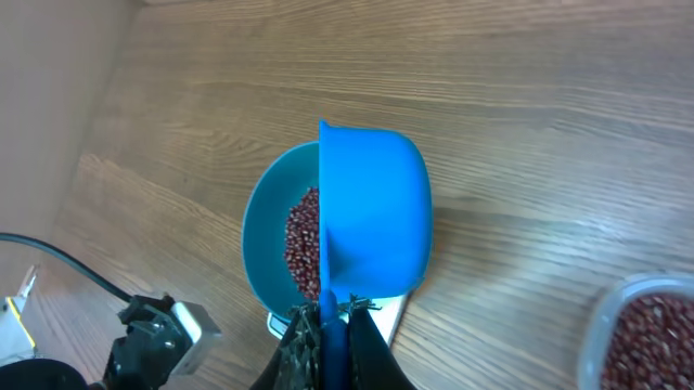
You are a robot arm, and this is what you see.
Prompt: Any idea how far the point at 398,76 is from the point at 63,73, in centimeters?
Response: Around 80.7 centimeters.

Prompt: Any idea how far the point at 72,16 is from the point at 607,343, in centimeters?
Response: Around 106.9 centimeters.

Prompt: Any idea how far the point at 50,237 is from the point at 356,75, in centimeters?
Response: Around 86.4 centimeters.

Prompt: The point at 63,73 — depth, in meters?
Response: Around 0.795 meters.

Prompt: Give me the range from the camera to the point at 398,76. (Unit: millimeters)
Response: Around 428 millimeters.

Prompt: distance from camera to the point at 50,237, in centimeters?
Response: Around 84.5 centimeters.

